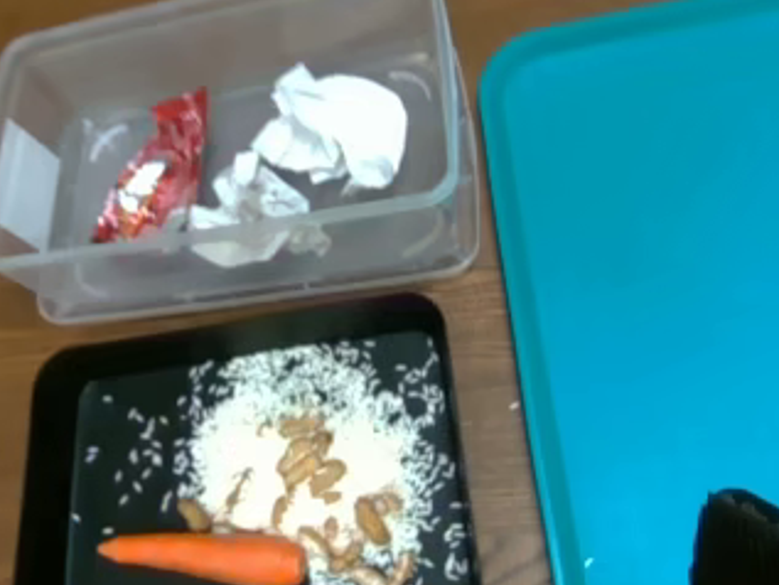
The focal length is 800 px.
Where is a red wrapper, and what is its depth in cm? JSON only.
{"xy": [153, 192], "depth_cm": 57.3}
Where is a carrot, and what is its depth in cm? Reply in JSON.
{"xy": [246, 561], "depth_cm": 44.3}
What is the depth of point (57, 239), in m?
0.588
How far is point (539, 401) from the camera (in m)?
0.451
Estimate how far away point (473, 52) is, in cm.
58.0
